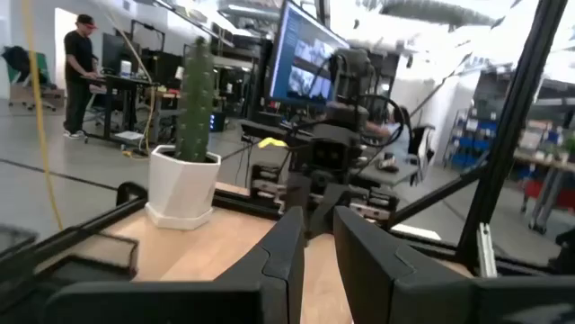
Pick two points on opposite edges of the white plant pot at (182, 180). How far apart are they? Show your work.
Real size ~ 12.2 cm
Edge pixels: (149, 183), (212, 194)
Apparent size = sqrt((212 - 149)**2 + (194 - 183)**2) = 64 px
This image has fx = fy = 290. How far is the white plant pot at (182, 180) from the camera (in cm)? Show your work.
Distance = focal length * real size / apparent size = 290 * 12.2 / 64 = 55.3 cm
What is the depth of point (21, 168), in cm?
273.4
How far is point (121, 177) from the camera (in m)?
3.023
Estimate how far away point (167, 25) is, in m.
4.898
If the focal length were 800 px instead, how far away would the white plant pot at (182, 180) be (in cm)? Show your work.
Distance = focal length * real size / apparent size = 800 * 12.2 / 64 = 152.5 cm
